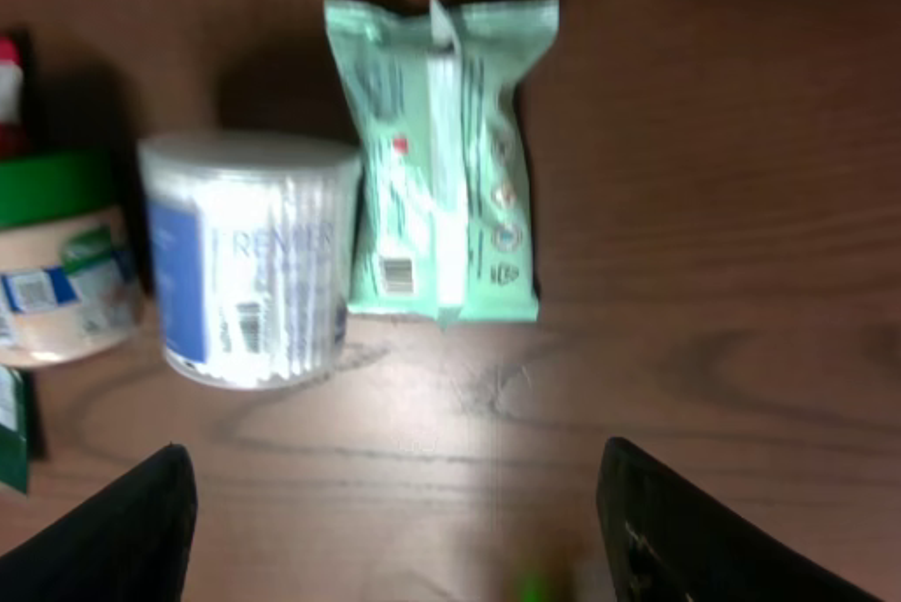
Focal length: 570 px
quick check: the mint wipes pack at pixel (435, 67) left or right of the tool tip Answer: right
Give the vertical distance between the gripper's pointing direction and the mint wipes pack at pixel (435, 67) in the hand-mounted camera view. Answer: up 5.7 cm
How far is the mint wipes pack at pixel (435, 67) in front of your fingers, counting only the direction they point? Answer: approx. 14.1 cm
